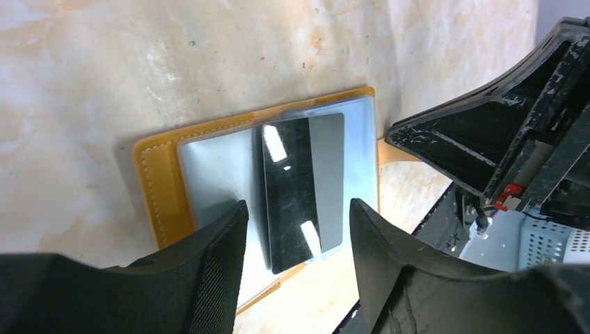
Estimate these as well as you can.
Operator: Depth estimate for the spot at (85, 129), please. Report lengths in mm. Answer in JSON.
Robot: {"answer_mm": 106}
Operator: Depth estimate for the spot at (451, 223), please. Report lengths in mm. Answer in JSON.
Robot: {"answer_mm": 369}
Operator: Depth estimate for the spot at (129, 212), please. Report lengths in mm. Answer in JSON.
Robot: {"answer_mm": 120}
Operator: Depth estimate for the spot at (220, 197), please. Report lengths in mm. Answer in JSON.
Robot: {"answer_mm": 143}
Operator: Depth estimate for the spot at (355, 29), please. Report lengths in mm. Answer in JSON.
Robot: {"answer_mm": 194}
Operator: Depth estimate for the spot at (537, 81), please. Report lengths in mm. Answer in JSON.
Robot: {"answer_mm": 155}
